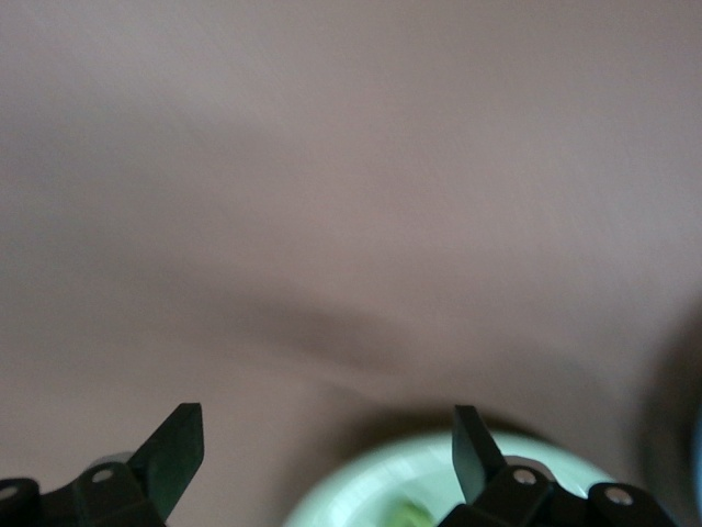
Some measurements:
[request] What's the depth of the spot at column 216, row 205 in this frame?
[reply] 0.200 meters from the camera.
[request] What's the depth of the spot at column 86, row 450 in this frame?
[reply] 0.232 meters from the camera.
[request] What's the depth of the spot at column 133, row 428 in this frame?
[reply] 0.227 meters from the camera.
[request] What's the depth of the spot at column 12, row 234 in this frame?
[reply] 0.208 meters from the camera.
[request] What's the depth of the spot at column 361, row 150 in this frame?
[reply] 0.191 meters from the camera.
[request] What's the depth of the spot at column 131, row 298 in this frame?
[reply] 0.212 meters from the camera.
